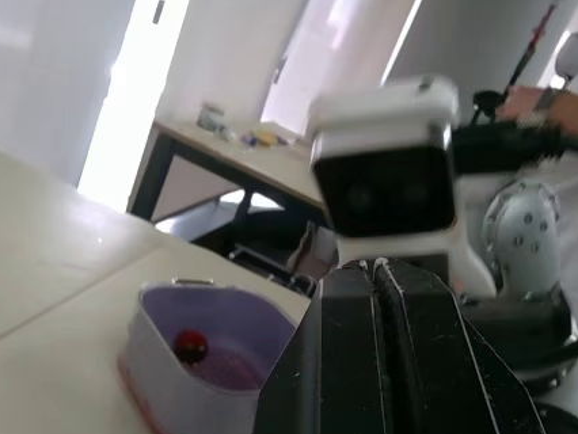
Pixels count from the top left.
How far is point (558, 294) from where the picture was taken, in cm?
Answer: 26.3 centimetres from the camera.
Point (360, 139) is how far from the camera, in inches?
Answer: Estimated at 6.5 inches.
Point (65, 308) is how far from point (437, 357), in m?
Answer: Around 0.505 metres.
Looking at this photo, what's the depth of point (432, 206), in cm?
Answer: Close to 17.2 centimetres.
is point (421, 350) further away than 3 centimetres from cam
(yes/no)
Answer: yes
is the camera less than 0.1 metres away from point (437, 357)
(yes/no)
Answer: yes
